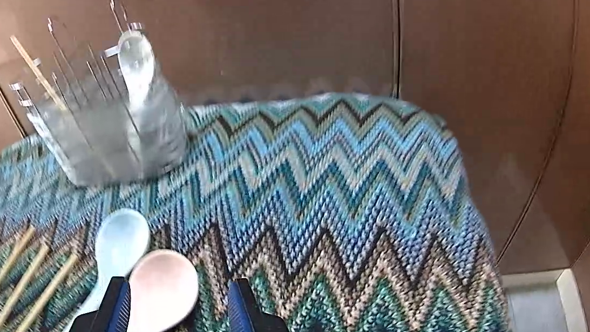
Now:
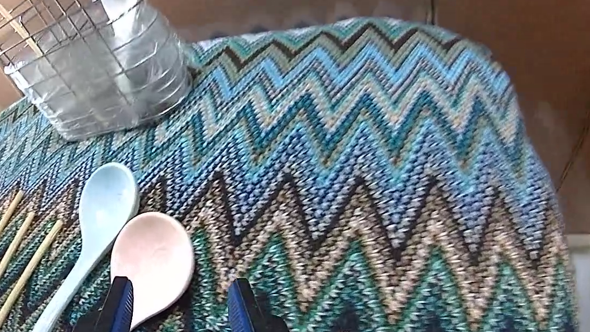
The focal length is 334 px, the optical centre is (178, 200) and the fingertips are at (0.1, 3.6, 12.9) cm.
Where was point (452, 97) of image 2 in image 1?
[403, 164]
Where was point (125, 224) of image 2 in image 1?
[140, 260]
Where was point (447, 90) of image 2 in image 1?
[400, 158]
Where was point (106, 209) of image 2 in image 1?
[120, 247]
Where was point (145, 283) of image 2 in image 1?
[155, 304]
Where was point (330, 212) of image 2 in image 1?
[301, 254]
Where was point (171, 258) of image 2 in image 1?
[179, 286]
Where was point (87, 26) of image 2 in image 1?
[110, 91]
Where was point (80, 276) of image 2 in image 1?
[97, 301]
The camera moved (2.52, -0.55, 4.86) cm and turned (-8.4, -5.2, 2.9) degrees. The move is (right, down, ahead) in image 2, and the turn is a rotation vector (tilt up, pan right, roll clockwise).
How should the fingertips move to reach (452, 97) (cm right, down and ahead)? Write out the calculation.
In image 1: (403, 164)
Lens distortion: too large to triangulate
Depth by eye ~ 14.9 cm
Right of the camera ~ 17.2 cm
Down from the camera ~ -6.5 cm
From the fingertips = (right, down, depth) - fingertips = (17.2, -6.5, 14.9) - (0.1, 3.6, 12.9) = (17.1, -10.1, 2.0) cm
Is that point where the fingertips would close? no
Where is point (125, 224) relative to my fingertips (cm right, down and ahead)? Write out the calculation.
In image 1: (140, 260)
Lens distortion: small
Corrected for the turn = (140, 260) rotated by (8.4, 5.2, -2.9) degrees = (173, 211)
Disparity in x = 173 - 125 = 48 px
Pixels from centre = 173 - 178 = -5 px
Depth = (focal length * move right - pixels from centre * move ahead) / disparity = (334 * 2.52 - (-5) * 4.86) / 48 = (841.68 - (-24.3)) / 48 = 865.98 / 48 = 18.0 cm
Right of the camera = (x - centre x) * depth / focal length = (125 - 178) * 18.0 / 334 = -2.9 cm
Down from the camera = (y - centre y) * depth / focal length = (224 - 200) * 18.0 / 334 = 1.3 cm
From the fingertips = (right, down, depth) - fingertips = (-2.9, 1.3, 18.0) - (0.1, 3.6, 12.9) = (-3.0, -2.3, 5.1) cm
Is that point where the fingertips would close? no
